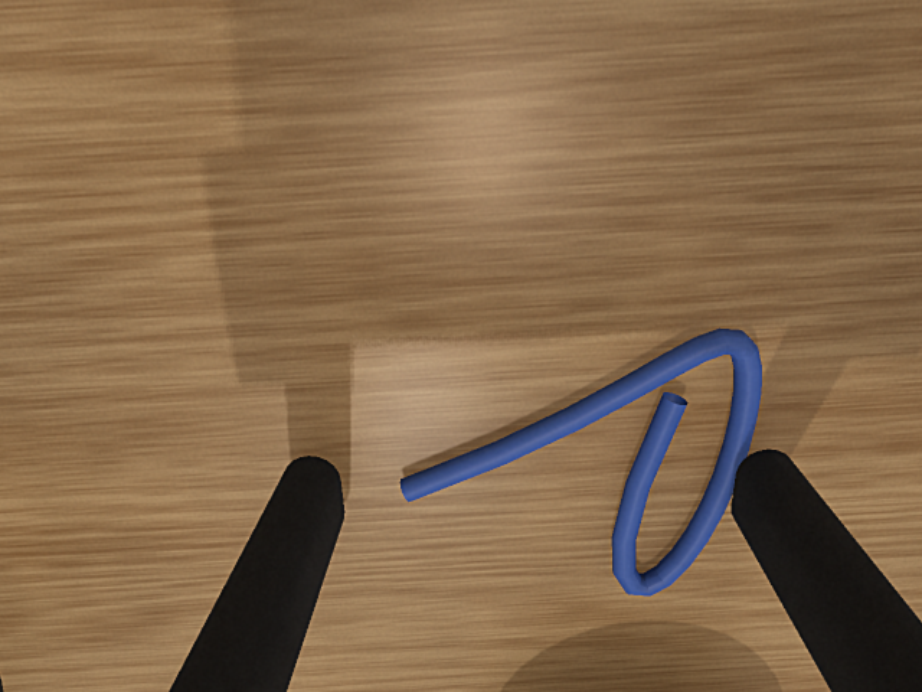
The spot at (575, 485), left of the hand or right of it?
Right.
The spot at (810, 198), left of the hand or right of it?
Right.
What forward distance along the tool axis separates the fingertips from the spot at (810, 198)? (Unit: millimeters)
7 mm.
